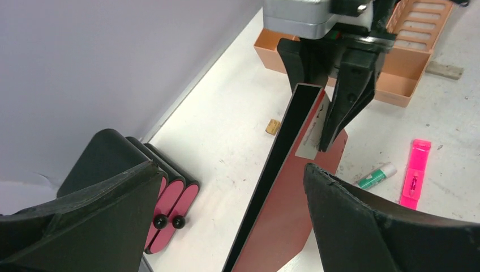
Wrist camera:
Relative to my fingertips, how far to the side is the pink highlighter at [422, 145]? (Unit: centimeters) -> Right: 33.0cm
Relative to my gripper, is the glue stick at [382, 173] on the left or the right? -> Right
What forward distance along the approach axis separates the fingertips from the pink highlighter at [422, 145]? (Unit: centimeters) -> 18.5cm
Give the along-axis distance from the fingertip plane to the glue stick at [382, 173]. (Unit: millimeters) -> 151mm
